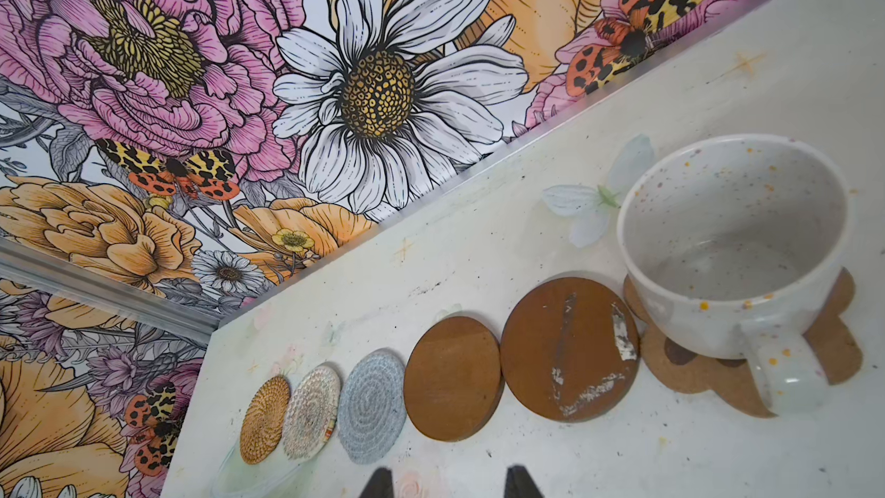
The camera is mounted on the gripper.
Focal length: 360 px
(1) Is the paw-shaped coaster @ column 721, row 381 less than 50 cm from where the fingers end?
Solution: yes
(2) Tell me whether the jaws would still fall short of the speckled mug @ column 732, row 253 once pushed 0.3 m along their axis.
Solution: no
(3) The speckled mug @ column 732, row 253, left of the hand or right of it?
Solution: right
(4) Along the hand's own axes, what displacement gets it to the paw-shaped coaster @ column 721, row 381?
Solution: right by 17.2 cm, down by 6.3 cm, forward by 10.8 cm
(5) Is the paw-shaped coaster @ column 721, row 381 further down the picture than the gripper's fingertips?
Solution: no
